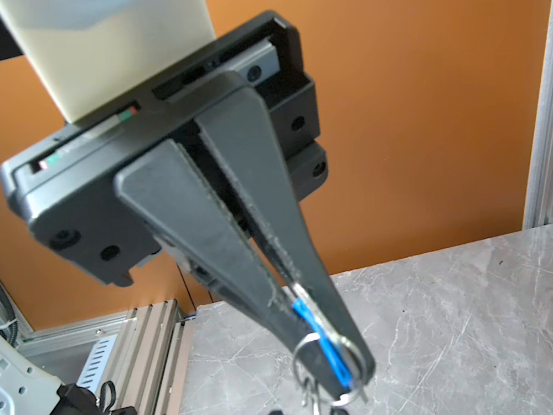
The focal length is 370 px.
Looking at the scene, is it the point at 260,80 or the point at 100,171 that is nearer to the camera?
the point at 100,171

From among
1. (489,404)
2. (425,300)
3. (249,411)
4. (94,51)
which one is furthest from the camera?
(425,300)

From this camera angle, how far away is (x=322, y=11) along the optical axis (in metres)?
0.528

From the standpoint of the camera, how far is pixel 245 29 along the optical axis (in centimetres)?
12.8

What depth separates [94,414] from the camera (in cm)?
42.9

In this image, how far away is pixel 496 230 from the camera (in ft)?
2.315

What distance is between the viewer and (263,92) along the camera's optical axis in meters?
0.138

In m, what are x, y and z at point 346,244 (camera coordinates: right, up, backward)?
(0.136, -0.066, -0.699)

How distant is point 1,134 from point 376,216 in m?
0.606

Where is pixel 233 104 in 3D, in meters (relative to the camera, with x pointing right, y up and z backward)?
(-0.012, 0.028, -0.110)

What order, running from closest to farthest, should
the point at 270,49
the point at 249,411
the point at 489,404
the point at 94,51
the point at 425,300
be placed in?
1. the point at 94,51
2. the point at 270,49
3. the point at 489,404
4. the point at 249,411
5. the point at 425,300

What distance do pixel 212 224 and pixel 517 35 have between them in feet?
2.123

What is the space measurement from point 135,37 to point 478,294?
0.615 metres

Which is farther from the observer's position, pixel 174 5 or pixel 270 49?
pixel 270 49

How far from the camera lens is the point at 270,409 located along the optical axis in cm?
49.6

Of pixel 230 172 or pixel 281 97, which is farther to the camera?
pixel 281 97

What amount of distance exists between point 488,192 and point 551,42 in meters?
0.246

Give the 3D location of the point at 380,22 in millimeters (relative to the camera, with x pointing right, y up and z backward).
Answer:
(153, 251, -536)

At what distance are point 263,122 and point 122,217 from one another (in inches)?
2.04

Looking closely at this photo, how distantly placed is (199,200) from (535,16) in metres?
0.661

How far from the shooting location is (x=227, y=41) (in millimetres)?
127

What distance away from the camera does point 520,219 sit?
69.8 cm

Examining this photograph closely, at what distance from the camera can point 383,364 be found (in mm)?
510
